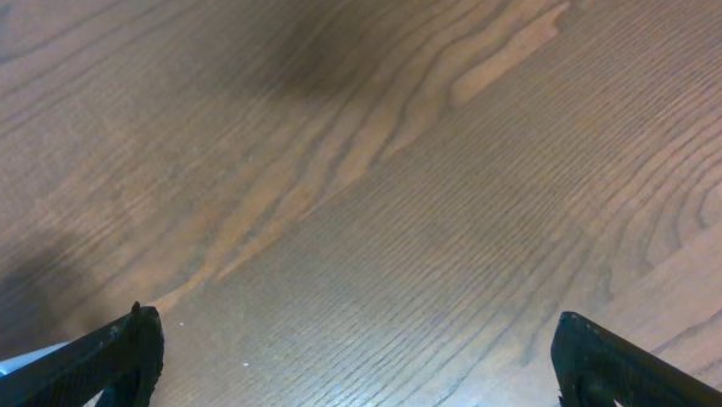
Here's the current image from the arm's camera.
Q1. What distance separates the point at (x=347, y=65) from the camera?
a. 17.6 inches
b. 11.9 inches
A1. b. 11.9 inches

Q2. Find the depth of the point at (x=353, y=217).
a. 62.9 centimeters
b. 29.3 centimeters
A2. b. 29.3 centimeters

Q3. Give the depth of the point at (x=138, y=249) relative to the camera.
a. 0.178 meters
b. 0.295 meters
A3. b. 0.295 meters

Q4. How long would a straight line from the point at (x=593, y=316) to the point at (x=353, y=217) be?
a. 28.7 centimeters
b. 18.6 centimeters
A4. b. 18.6 centimeters

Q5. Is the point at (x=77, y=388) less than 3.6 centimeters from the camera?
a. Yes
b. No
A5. b. No

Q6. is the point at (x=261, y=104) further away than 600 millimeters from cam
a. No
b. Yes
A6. a. No

